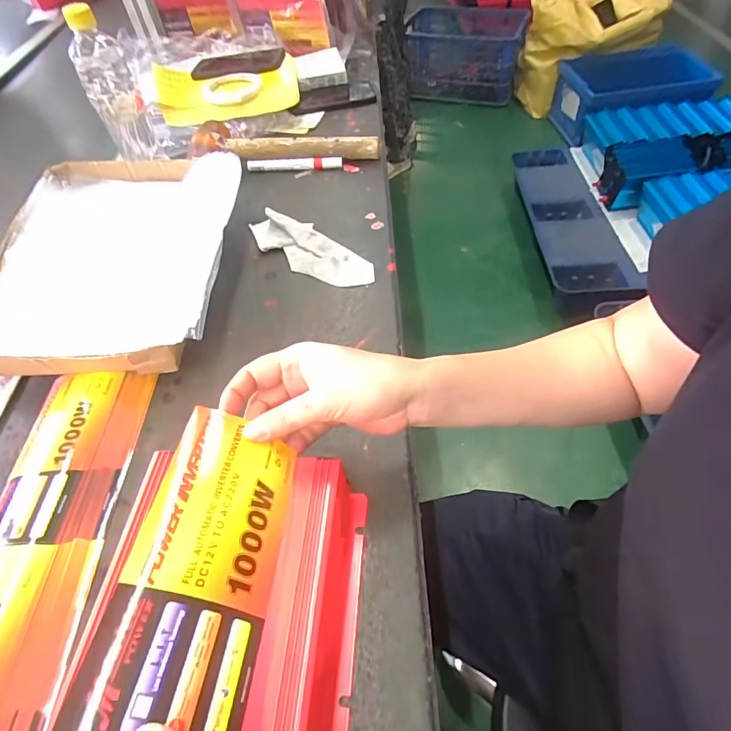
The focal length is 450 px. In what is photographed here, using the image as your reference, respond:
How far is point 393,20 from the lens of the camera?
1.52 meters

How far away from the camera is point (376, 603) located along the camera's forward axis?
0.33 m

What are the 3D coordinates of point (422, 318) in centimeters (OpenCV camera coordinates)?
(18.1, -14.6, 142.1)

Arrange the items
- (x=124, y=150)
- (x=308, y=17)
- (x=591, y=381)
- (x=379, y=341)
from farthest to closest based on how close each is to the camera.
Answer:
(x=308, y=17)
(x=124, y=150)
(x=379, y=341)
(x=591, y=381)

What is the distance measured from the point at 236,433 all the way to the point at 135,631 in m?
0.11

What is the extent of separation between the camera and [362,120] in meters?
0.74

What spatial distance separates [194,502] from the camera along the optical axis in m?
0.25

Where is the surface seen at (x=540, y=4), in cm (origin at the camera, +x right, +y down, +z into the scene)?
(66.1, -136.8, 170.8)

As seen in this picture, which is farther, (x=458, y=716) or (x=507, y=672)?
(x=458, y=716)

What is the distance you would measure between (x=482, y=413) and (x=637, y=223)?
1345 mm

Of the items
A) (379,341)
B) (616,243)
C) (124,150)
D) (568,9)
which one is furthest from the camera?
(568,9)

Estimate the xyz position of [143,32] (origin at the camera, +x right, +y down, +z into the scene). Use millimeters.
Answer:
(-371, -556, 753)

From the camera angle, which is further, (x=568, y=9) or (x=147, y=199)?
(x=568, y=9)

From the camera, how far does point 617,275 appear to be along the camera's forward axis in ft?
4.26

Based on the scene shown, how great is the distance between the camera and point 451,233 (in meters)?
1.65

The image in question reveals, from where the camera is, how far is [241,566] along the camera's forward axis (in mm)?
248

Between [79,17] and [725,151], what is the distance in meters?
1.58

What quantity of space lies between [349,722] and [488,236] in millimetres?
1626

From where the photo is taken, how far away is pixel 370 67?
0.88 meters

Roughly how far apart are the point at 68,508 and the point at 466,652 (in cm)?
43.6

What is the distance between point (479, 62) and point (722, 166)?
1.24 metres

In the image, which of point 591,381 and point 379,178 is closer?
point 591,381

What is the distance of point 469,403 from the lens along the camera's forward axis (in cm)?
32.4
